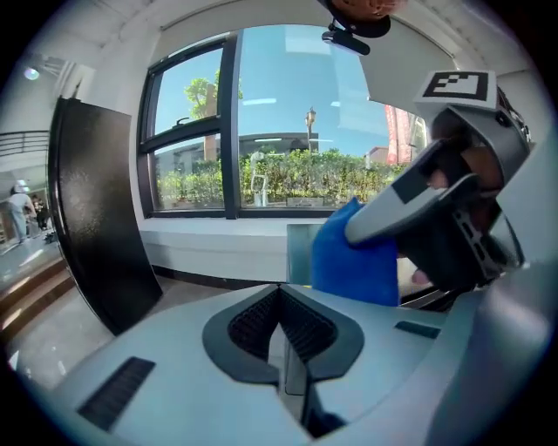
Question: How much distance separates the camera from the spot at pixel (218, 135)?
Answer: Approximately 32.1 in.

Question: Depth to the spot at pixel (249, 164), please.
Answer: Looks like 35.3 in.

Question: Of the spot at pixel (165, 164) and the spot at pixel (273, 260), which one is farther from the camera?
Answer: That's the spot at pixel (165, 164).

Question: depth from camera for the spot at pixel (383, 246)
Answer: I'd say 3.4 in.

Question: The spot at pixel (361, 120) — depth?
Answer: Maybe 28.7 in.

